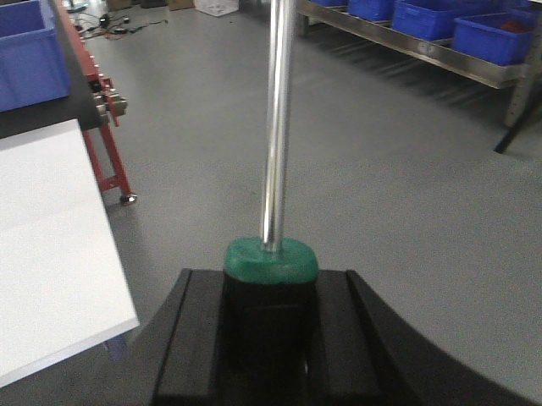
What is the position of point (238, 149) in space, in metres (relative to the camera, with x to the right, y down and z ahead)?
(-0.177, -0.221, 2.320)

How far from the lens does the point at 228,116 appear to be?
2.629 meters

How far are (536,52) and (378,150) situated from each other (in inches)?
33.08

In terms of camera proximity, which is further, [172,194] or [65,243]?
[172,194]

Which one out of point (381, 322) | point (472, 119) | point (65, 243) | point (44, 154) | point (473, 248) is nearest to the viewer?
point (381, 322)

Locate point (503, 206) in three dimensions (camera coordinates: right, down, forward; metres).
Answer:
(0.990, 0.076, 1.795)

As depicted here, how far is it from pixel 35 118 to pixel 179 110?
5.659 ft

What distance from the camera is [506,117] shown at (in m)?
2.226

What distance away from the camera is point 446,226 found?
1733 mm

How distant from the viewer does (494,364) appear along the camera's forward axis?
126.9cm

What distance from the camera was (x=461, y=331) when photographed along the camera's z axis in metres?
1.360

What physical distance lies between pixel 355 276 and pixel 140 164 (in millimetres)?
2292

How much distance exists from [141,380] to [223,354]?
0.066 feet

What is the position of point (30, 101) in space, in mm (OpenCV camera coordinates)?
(-596, -217, 1049)

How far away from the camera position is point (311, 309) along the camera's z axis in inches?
4.00

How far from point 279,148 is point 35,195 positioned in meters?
0.867

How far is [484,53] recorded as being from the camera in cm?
208.6

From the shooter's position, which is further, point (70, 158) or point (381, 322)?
point (70, 158)

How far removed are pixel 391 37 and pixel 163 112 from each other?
1495 millimetres

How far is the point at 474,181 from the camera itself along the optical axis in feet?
6.366

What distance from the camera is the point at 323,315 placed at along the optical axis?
0.094m

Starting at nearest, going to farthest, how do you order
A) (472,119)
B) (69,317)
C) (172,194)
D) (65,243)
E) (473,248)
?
(69,317), (65,243), (473,248), (172,194), (472,119)

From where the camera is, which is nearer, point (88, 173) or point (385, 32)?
point (88, 173)
